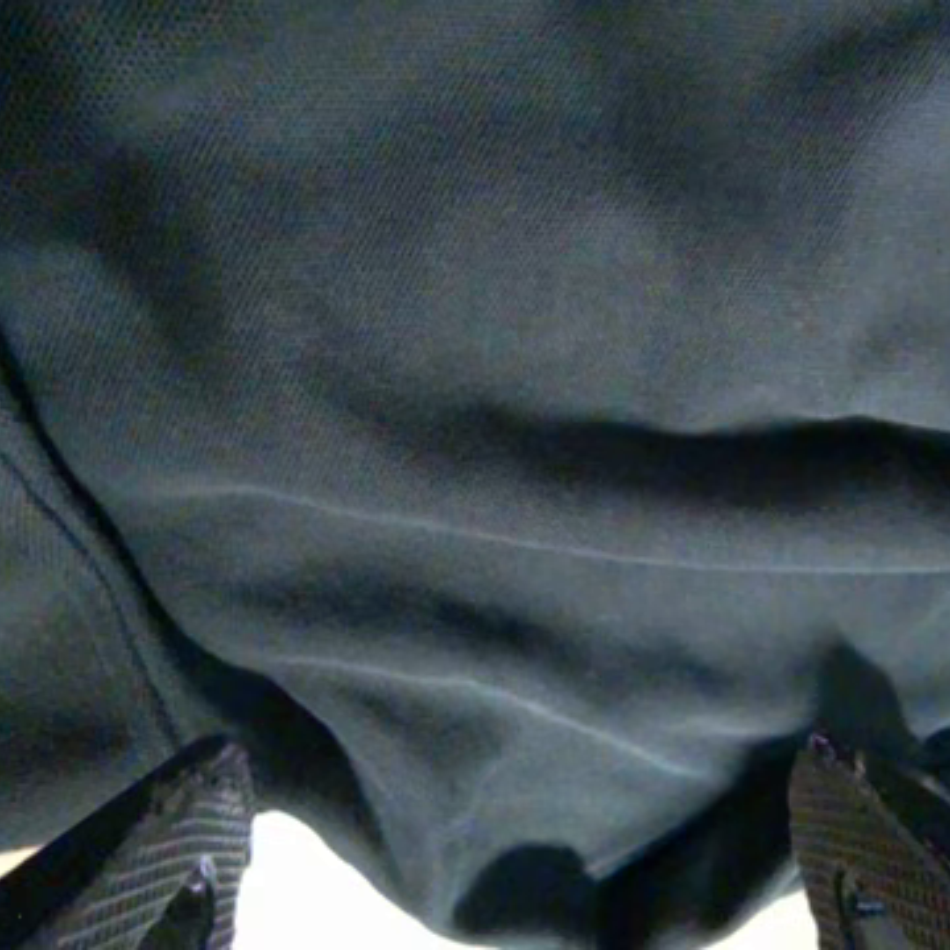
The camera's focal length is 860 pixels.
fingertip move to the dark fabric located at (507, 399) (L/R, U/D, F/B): 0.1 inches to the left, then 0.7 inches up, then 2.7 inches forward
